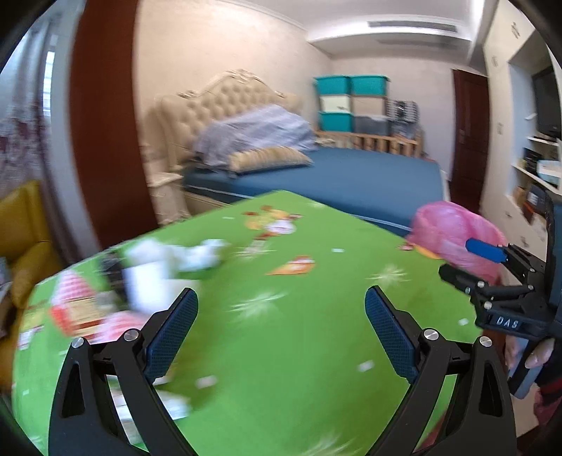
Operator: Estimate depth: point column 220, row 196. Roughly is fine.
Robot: 1.49 m.
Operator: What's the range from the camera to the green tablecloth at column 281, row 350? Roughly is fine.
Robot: 0.20 m.
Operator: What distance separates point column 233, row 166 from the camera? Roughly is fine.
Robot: 1.37 m.
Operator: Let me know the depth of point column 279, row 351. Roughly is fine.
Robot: 0.20 m.
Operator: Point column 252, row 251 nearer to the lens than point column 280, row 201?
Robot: Yes.
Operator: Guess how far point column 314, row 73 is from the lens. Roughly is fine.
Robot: 3.04 m.
